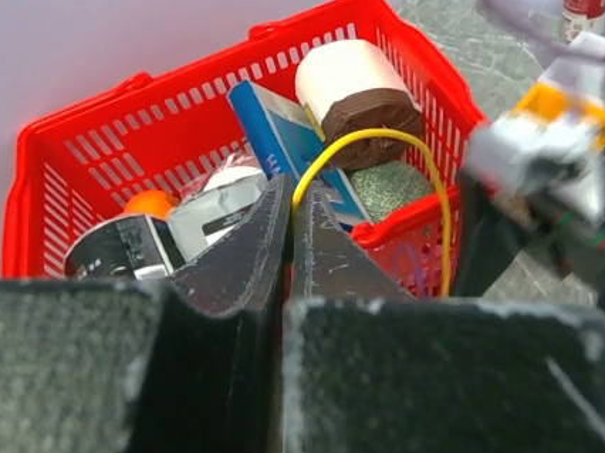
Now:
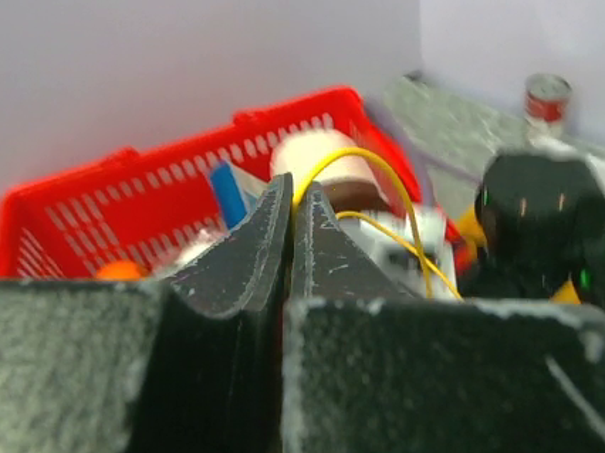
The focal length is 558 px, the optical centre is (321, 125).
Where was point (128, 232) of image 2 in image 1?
[152, 161]
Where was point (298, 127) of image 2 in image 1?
[321, 39]
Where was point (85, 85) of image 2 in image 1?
[90, 10]
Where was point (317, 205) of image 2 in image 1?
on the gripper
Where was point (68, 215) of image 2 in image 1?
[89, 147]
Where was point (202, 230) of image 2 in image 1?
[229, 156]
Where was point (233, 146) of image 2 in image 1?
[254, 65]
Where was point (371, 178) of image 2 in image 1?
[402, 86]
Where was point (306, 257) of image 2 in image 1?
on the gripper
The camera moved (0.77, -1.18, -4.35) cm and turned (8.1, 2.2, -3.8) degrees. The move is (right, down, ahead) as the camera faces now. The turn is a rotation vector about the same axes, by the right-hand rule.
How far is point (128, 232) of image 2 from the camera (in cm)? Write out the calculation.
In image 1: (152, 161)
Lens distortion: small
Without the rotation = (152, 161) rotated by (-8.1, -2.2, 3.8) degrees = (120, 230)
Parallax in x = 120 − 128 = -8 px, too small to triangulate
Estimated depth ≈ 73.0 cm
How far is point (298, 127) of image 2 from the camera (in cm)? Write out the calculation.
In image 1: (321, 39)
Lens distortion: small
Without the rotation = (321, 39) rotated by (-8.1, -2.2, 3.8) degrees = (303, 118)
Parallax in y = 118 − 127 = -9 px, too small to triangulate
Estimated depth ≈ 73.5 cm
